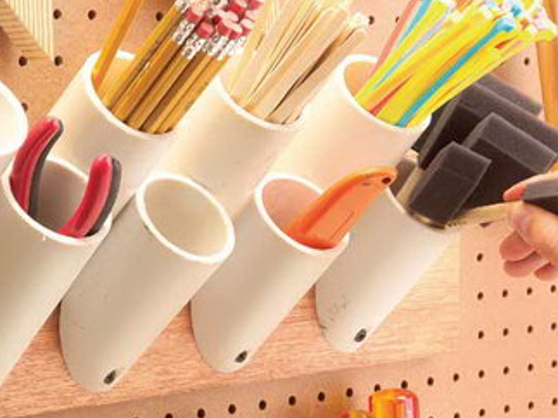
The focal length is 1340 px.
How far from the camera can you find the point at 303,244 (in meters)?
0.82

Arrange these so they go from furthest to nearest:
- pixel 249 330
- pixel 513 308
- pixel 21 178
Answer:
pixel 513 308
pixel 249 330
pixel 21 178

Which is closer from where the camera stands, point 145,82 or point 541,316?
point 145,82

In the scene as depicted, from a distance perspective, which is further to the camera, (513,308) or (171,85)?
(513,308)

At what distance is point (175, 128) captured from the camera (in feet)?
2.51

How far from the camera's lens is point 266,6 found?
756 millimetres

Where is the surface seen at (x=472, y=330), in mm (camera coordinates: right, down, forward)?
(166, 104, 1151)

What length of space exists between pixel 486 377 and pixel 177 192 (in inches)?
19.0

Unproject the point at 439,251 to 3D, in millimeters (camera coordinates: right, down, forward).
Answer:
(109, 29, 909)

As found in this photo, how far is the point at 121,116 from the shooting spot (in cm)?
75

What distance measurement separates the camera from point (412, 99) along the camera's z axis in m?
0.84

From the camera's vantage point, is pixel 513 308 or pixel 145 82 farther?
pixel 513 308

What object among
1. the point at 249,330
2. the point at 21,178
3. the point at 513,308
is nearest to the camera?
the point at 21,178

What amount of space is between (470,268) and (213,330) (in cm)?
35

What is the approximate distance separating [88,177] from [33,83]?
205 mm

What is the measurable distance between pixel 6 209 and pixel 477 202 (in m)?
0.32

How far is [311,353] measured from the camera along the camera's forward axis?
0.93 metres

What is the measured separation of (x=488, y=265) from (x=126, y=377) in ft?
1.38

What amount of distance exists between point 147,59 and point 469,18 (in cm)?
19

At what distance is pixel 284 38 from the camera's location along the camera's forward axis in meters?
0.75

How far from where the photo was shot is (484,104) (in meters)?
0.87

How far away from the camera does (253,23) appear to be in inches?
28.1

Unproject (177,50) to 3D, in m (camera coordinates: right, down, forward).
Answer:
(-0.05, -0.08, 0.71)
